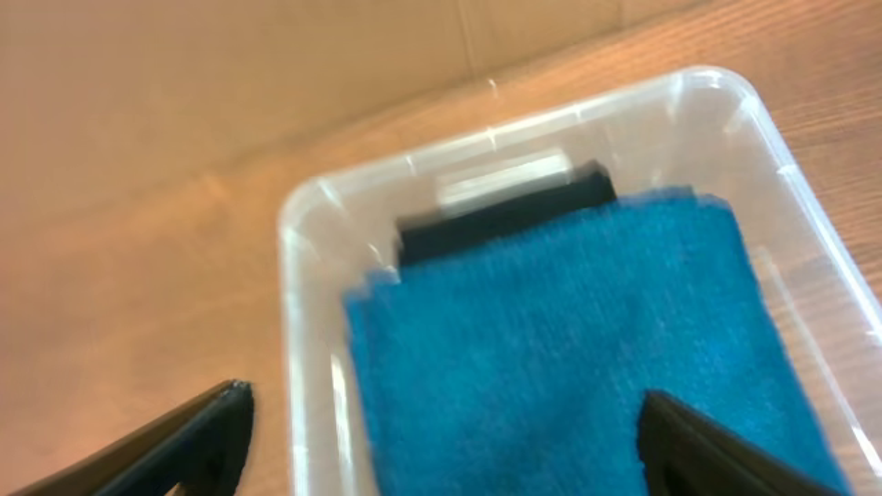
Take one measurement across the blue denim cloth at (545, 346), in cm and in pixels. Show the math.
Physical span ≈ 21.2 cm
Opposite edges: (351, 350), (780, 342)
Span in the image = √((780 − 351)² + (350 − 342)²) = 429 px
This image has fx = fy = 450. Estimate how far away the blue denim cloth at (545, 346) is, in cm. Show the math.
Distance = focal length × physical span ÷ span in the image = 450 × 21.2 ÷ 429 = 22.2 cm
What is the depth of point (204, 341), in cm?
42.3
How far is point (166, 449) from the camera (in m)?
0.067
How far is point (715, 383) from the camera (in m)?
0.196
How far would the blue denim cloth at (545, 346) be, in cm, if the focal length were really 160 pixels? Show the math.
Distance = focal length × physical span ÷ span in the image = 160 × 21.2 ÷ 429 = 7.9 cm
